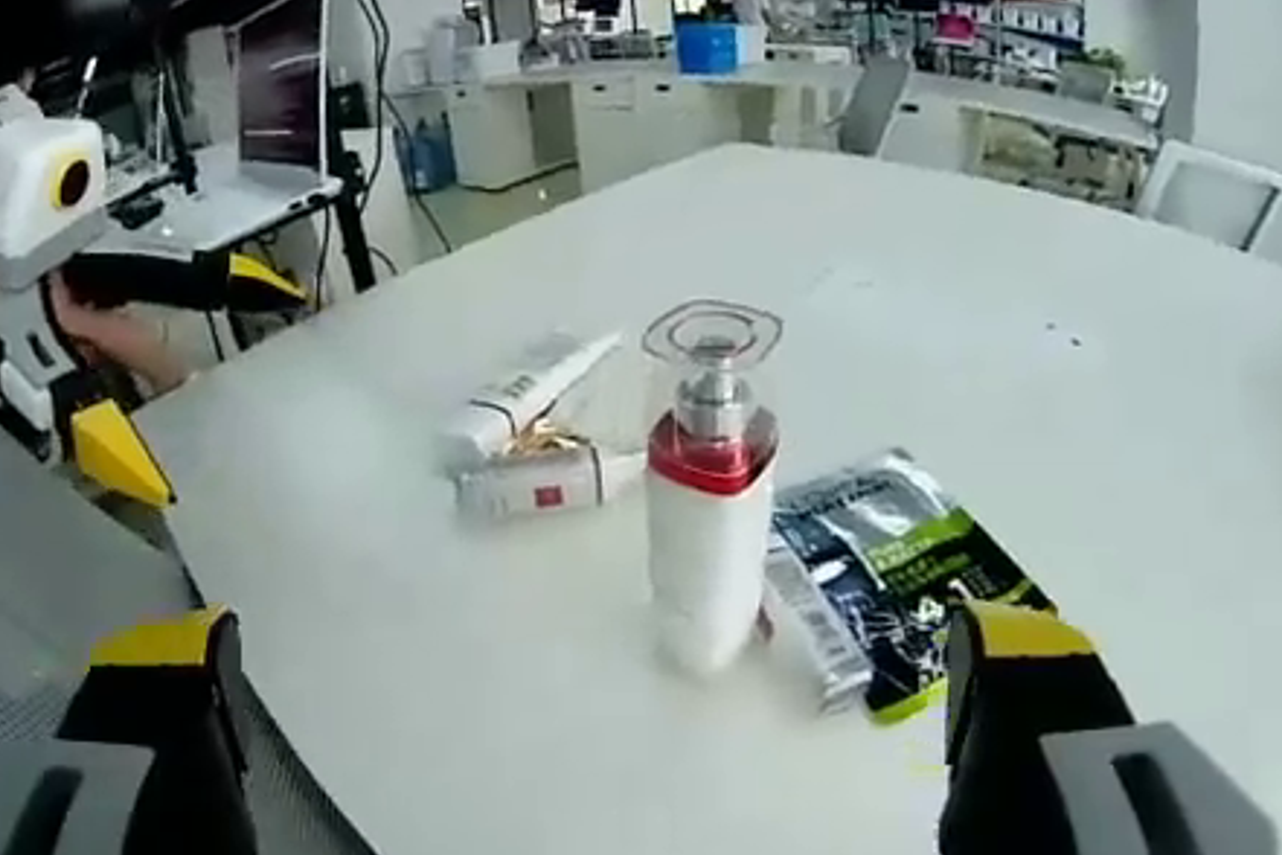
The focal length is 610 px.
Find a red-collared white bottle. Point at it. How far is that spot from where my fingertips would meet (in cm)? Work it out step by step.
Where the fingertips would meet: at (645, 595), depth ≈ 12.8 cm
Red-collared white bottle: at (713, 440), depth ≈ 18.7 cm
Forward = object depth - fingertip depth = 18.7 - 12.8 = 5.9 cm
Right of the fingertips ≈ 2.6 cm
Down from the fingertips ≈ -2.6 cm
Straight-line distance = sqrt(forward^2 + right^2 + down^2) = sqrt(5.9^2 + 2.6^2 + (-2.6)^2) = 7.0 cm
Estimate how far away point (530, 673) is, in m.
0.25
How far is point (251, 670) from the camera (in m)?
0.25
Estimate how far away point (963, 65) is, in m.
3.71
